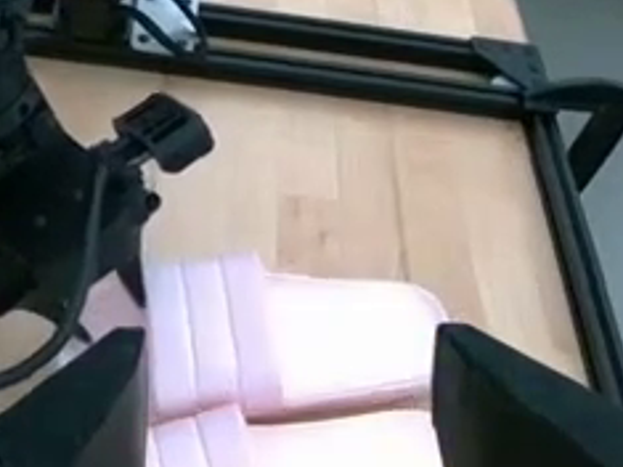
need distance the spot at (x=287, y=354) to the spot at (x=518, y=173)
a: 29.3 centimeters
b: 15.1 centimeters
a
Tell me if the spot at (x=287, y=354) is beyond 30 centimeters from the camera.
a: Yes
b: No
a
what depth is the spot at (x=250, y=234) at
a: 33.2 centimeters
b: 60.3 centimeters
b
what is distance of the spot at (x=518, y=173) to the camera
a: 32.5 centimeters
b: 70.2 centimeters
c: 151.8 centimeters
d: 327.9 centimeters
b
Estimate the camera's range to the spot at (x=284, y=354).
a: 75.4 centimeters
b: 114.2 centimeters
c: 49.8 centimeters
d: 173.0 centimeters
c
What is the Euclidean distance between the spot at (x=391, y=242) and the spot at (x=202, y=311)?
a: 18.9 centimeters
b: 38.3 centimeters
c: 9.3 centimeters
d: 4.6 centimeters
a
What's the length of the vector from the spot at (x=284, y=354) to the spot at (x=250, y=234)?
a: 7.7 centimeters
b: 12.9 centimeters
b
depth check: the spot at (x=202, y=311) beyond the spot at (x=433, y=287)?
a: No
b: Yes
a
